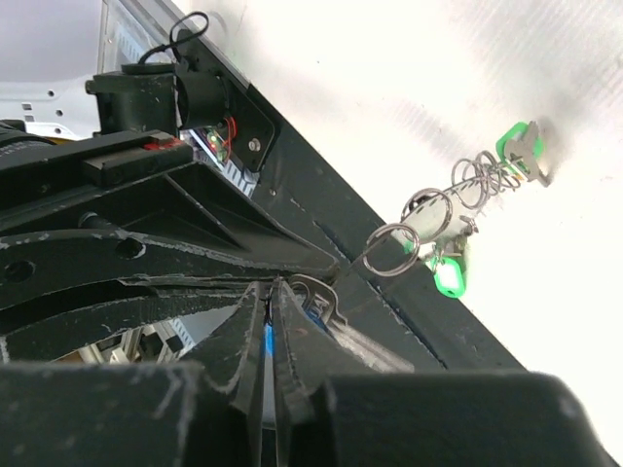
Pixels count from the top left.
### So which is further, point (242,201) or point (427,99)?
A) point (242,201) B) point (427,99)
B

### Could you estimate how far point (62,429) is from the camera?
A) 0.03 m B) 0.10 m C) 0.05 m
A

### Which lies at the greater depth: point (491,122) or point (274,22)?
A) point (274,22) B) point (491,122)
A

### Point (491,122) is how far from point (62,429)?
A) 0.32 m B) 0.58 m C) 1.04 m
A

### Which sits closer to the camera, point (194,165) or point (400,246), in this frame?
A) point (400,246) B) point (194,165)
B

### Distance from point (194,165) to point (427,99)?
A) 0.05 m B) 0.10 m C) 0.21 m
C

